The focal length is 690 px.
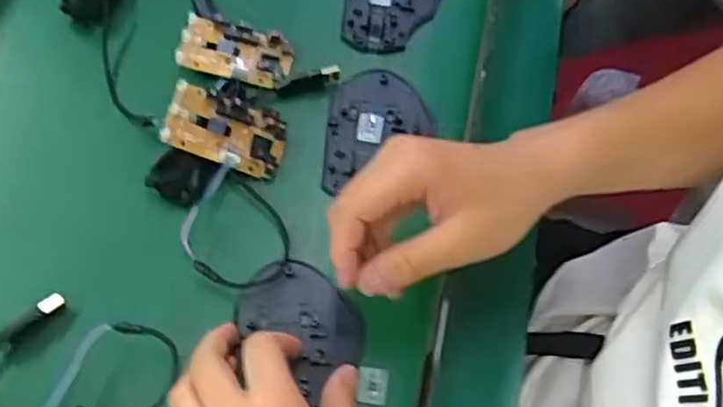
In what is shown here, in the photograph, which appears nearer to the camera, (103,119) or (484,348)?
(484,348)

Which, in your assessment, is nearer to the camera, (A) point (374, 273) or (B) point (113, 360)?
(A) point (374, 273)

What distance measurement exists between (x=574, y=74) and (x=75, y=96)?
71.1 centimetres

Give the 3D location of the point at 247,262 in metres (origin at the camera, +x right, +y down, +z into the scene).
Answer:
(-0.077, 0.040, 0.459)

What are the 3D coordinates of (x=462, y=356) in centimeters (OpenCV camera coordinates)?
(6.3, 9.7, 42.8)

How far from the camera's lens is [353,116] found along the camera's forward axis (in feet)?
1.62

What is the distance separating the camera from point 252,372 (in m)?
0.35

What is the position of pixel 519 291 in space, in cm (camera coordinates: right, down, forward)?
(10.2, 5.8, 44.8)

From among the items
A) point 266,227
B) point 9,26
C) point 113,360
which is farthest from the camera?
point 9,26

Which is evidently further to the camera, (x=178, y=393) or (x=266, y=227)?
(x=266, y=227)

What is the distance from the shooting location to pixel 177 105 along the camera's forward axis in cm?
45.3

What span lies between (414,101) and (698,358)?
0.854 feet

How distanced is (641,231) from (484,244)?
285 mm

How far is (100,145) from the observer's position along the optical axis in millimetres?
469

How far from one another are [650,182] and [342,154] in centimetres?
19.9

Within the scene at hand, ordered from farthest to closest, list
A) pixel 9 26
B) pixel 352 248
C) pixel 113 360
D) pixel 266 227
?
pixel 9 26 > pixel 266 227 > pixel 113 360 > pixel 352 248

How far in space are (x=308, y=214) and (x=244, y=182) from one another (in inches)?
1.87

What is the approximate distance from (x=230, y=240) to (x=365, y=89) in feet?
0.49

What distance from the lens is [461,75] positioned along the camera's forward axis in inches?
20.81

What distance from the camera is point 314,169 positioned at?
477mm

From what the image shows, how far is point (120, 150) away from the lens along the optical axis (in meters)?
0.47

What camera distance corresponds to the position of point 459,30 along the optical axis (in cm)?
55.2

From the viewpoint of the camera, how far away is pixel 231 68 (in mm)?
498
